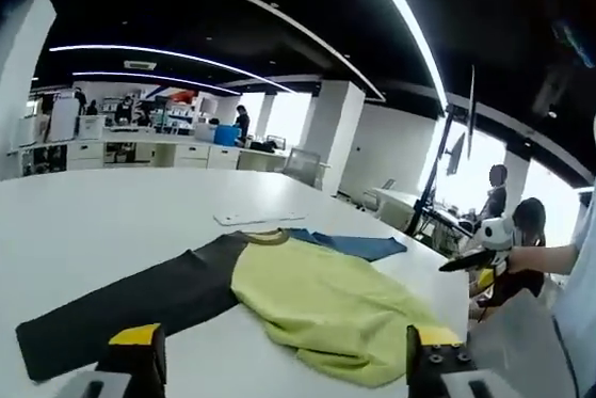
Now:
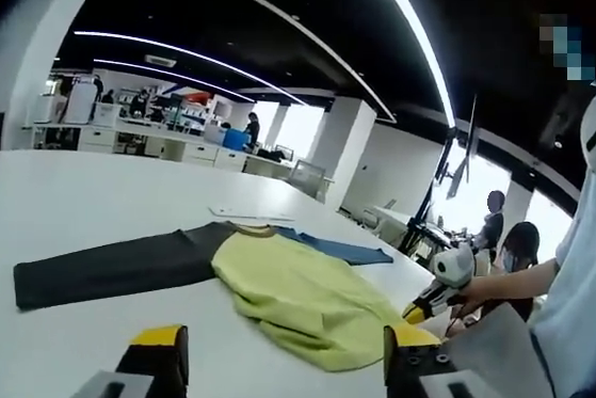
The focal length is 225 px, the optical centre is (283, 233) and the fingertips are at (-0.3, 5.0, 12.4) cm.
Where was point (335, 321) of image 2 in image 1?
[369, 332]
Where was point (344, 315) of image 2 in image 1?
[376, 322]
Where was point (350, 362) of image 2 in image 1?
[390, 375]
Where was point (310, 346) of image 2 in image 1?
[351, 366]
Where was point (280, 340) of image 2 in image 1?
[318, 365]
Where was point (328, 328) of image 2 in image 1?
[365, 341]
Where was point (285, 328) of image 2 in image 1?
[325, 353]
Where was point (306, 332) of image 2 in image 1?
[347, 353]
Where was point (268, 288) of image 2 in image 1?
[297, 307]
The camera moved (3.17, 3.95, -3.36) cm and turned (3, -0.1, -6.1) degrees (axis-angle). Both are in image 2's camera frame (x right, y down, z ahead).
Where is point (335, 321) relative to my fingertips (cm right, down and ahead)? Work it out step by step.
Match in image 1: (369, 332)
Lens distortion: too large to triangulate
Depth ≈ 30.9 cm
Right of the camera ≈ 7.6 cm
Down from the camera ≈ 13.1 cm
Offset = (right, down, depth) - fingertips = (7.6, 13.1, 30.9) - (-0.3, 5.0, 12.4) = (7.9, 8.1, 18.5) cm
Between the fingers? no
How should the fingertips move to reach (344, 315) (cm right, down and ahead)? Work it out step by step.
Match in image 1: (376, 322)
Lens distortion: too large to triangulate
Depth ≈ 33.7 cm
Right of the camera ≈ 9.9 cm
Down from the camera ≈ 13.2 cm
Offset = (right, down, depth) - fingertips = (9.9, 13.2, 33.7) - (-0.3, 5.0, 12.4) = (10.2, 8.2, 21.3) cm
Between the fingers? no
